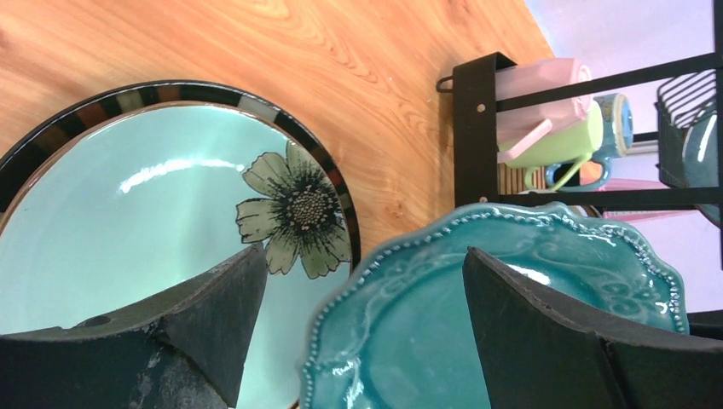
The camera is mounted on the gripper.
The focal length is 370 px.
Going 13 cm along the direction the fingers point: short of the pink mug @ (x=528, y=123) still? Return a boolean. True
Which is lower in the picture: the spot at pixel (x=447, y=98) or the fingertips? The fingertips
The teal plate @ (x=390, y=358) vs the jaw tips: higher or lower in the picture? Lower
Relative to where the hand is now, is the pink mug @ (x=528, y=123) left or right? Right
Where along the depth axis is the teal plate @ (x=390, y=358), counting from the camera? ~20.2 cm
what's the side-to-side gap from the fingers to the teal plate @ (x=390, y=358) 1.3 cm right
